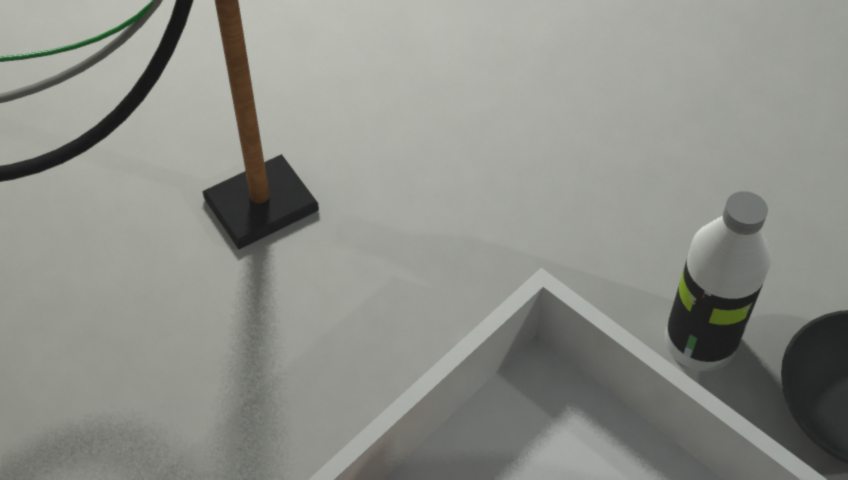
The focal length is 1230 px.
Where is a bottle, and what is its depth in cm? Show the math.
Position in the image: (720, 285)
Edge pixels: (684, 268), (758, 292)
Size in pixels = √((758 − 684)² + (292 − 268)²) = 78 px
Physical size ≈ 5.8 cm
Depth = focal length × physical size / size in pixels = 1230 × 5.8 / 78 = 91.5 cm
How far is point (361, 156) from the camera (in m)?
1.150
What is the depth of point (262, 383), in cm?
100.6
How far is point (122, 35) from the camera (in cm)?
88.1
